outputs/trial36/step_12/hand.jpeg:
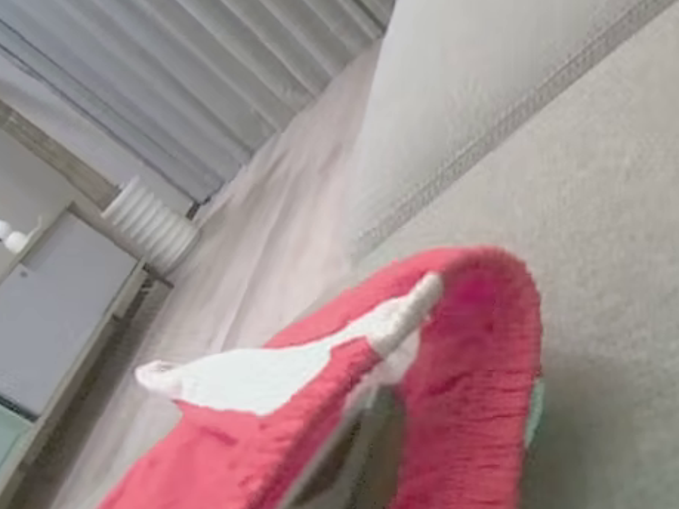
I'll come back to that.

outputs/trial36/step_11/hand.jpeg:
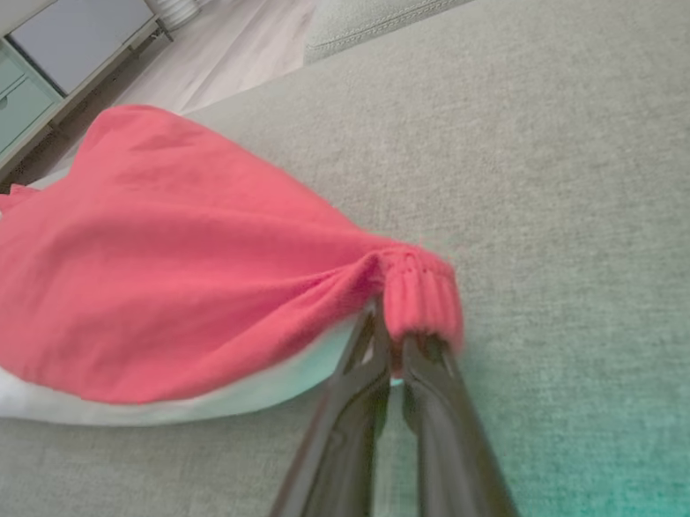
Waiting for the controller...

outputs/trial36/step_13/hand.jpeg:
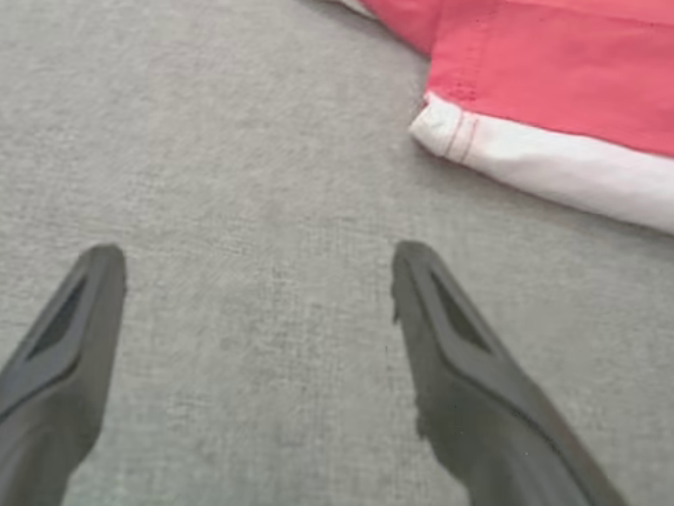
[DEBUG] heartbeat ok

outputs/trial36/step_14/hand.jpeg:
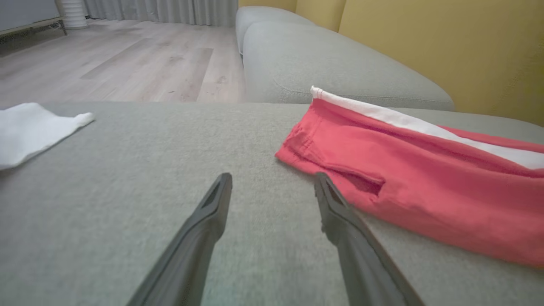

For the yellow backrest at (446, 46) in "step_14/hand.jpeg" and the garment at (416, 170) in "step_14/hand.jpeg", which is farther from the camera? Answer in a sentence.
In terms of distance to the camera, between the yellow backrest at (446, 46) in "step_14/hand.jpeg" and the garment at (416, 170) in "step_14/hand.jpeg" the larger belongs to the yellow backrest.
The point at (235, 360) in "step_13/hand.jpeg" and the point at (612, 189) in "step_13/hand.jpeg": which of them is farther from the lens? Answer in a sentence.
Between the point at (612, 189) in "step_13/hand.jpeg" and the point at (235, 360) in "step_13/hand.jpeg", the one that lies farther from the camera is the point at (612, 189) in "step_13/hand.jpeg".
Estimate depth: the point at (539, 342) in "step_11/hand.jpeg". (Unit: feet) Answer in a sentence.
The photo places the point at (539, 342) in "step_11/hand.jpeg" at a depth of 0.3 ft.
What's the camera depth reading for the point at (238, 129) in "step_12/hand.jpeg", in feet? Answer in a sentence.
The camera is separated from the point at (238, 129) in "step_12/hand.jpeg" by 13.3 ft.
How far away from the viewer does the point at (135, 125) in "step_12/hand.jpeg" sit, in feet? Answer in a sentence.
The point at (135, 125) in "step_12/hand.jpeg" sits 13.6 ft from the camera.
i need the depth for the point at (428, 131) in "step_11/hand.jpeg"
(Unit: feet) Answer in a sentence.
The distance from the camera to the point at (428, 131) in "step_11/hand.jpeg" is 0.6 ft.
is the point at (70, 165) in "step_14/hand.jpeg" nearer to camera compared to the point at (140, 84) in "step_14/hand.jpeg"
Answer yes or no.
Yes
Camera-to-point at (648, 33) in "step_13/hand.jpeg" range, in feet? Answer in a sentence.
Looking through the camera, the point at (648, 33) in "step_13/hand.jpeg" is about 0.8 ft away.
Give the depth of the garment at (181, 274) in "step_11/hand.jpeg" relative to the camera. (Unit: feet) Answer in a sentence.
From where the picture was taken, the garment at (181, 274) in "step_11/hand.jpeg" is about 0.5 ft away.
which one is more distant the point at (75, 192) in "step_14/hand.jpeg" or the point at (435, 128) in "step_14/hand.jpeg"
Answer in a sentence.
Between the point at (75, 192) in "step_14/hand.jpeg" and the point at (435, 128) in "step_14/hand.jpeg", the greater distance from the camera belongs to the point at (435, 128) in "step_14/hand.jpeg".
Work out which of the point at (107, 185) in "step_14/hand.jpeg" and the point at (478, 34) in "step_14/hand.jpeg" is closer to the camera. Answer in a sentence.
When the point at (107, 185) in "step_14/hand.jpeg" and the point at (478, 34) in "step_14/hand.jpeg" are compared by distance to the camera, the closer is the point at (107, 185) in "step_14/hand.jpeg".
